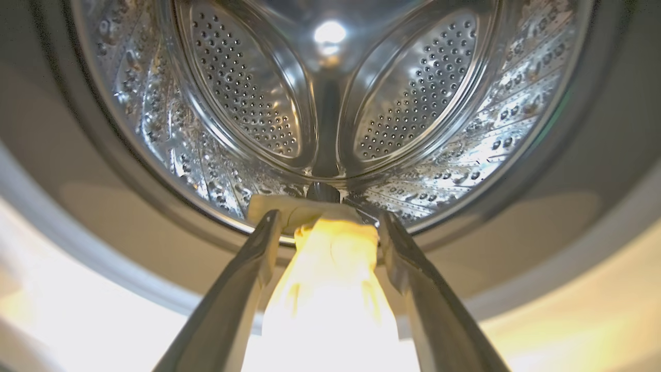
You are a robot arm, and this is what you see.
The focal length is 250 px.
What's the range from the camera to point (50, 267)? Tell me briefly.
Measured from the camera, point (50, 267) is 17.0 centimeters away.
Guess how far point (60, 296) is from the lens. Tell me briefly.
By my estimate, point (60, 296) is 18.6 centimeters from the camera.
Estimate, in the real 3D scene, the distance from point (60, 296) to point (50, 267). Tell me briefly.
Point (60, 296) and point (50, 267) are 3.4 centimeters apart.
